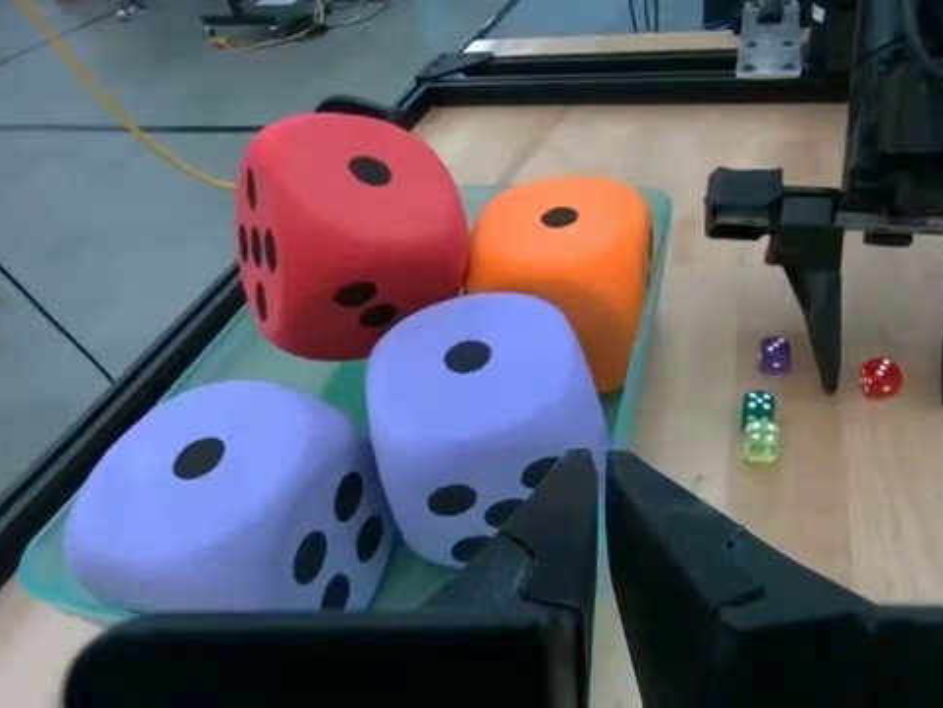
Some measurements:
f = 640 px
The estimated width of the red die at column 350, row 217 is 9.3 centimeters.
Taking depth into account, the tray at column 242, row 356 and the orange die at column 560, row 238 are 20.8 centimeters apart.
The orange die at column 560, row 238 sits 27.1 centimeters from the camera.
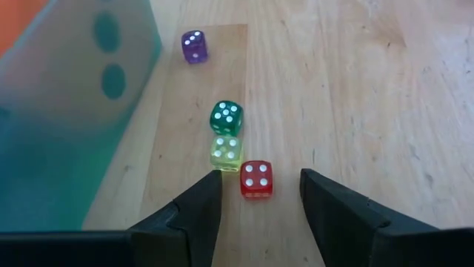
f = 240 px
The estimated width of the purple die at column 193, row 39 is 1.4 centimeters.
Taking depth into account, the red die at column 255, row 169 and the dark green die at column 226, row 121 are 2.7 centimeters apart.
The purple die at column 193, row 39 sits 13.8 centimeters from the camera.
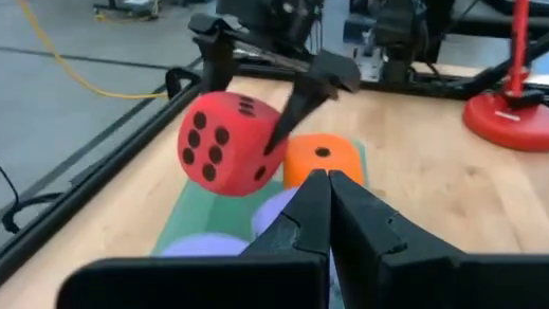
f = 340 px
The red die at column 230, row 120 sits 30.3 centimeters from the camera.
